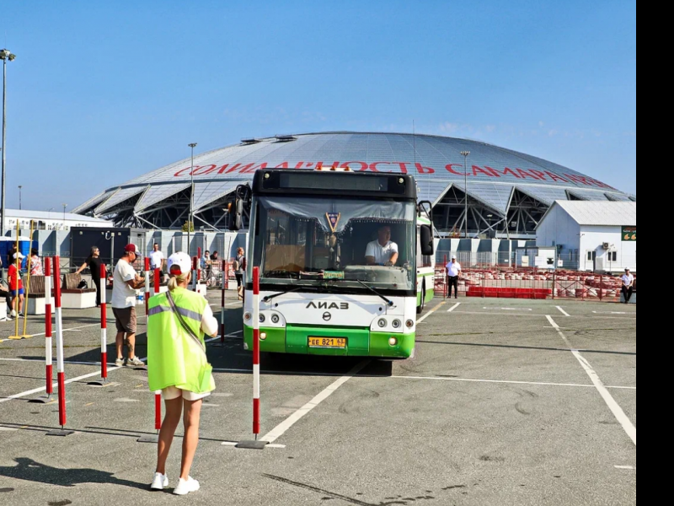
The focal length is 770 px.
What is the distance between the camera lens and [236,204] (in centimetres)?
1109

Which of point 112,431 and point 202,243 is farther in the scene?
point 202,243

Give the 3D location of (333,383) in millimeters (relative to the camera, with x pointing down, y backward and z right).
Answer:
(1794, -10586, -53)

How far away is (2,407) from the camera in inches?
332

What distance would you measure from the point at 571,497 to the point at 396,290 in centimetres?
573

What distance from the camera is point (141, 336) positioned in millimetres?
16377

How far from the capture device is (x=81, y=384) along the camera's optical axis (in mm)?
10050

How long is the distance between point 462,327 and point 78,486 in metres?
14.7

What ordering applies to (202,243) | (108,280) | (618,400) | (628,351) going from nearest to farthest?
(618,400) → (628,351) → (108,280) → (202,243)

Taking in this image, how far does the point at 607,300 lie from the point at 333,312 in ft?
86.3

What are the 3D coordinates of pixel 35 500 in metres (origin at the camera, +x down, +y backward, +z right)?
(1.65, -5.11, -2.01)

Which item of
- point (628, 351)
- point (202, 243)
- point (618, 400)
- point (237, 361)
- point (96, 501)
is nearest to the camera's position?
point (96, 501)

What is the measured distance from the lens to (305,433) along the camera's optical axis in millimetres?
7353

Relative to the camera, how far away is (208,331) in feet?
18.2

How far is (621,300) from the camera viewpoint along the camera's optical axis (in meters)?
33.8

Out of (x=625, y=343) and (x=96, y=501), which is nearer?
(x=96, y=501)

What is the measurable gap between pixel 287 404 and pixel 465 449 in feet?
8.85

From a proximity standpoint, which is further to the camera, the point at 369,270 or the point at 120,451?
the point at 369,270

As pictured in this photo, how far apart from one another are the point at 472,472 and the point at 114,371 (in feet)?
21.9

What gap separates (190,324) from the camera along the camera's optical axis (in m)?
5.57

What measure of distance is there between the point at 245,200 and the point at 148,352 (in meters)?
6.28

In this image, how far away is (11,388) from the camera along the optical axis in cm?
967

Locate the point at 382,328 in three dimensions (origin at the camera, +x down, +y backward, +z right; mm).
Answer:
(1070, -10914, 639)
